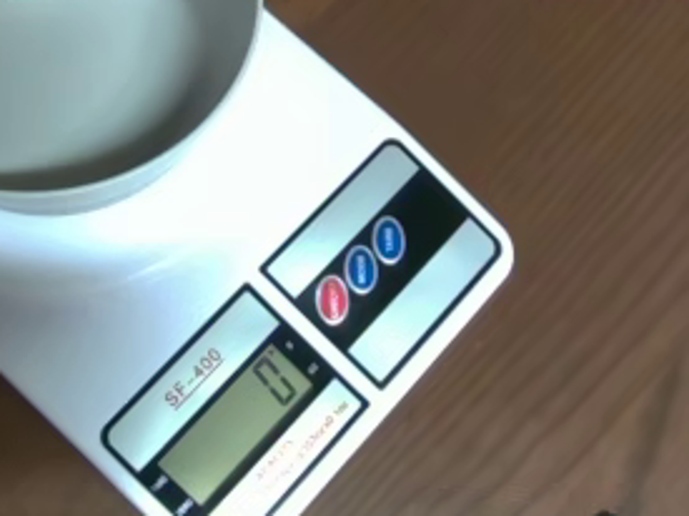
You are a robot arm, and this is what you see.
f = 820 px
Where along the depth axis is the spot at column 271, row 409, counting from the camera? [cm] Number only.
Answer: 25.3
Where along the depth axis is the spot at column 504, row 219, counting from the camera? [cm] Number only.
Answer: 31.3
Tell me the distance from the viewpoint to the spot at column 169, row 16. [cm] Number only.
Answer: 25.9
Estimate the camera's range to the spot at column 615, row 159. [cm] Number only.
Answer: 33.2
